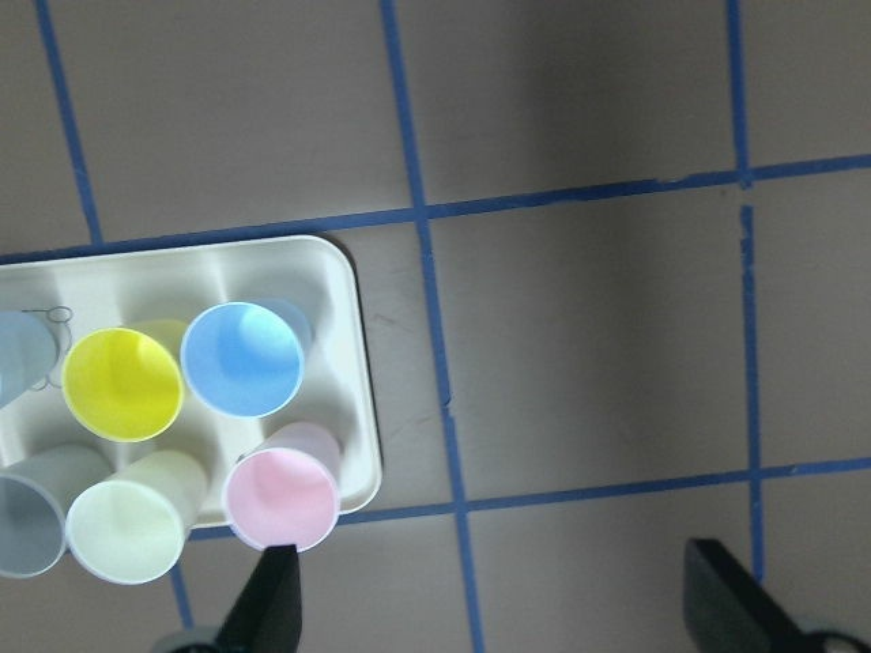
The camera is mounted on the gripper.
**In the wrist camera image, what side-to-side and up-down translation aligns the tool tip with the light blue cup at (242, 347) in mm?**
left: 150 mm, up: 14 mm

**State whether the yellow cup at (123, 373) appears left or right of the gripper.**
left

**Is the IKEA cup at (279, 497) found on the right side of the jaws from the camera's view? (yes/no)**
no

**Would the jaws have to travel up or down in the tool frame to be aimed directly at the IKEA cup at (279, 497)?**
down

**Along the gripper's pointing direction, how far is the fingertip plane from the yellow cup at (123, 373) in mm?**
277 mm

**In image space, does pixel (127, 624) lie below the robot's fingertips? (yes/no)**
yes

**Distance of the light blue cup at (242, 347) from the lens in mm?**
434 mm

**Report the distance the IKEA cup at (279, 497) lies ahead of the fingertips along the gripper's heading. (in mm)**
265 mm

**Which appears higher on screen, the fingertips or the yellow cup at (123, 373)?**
the yellow cup at (123, 373)

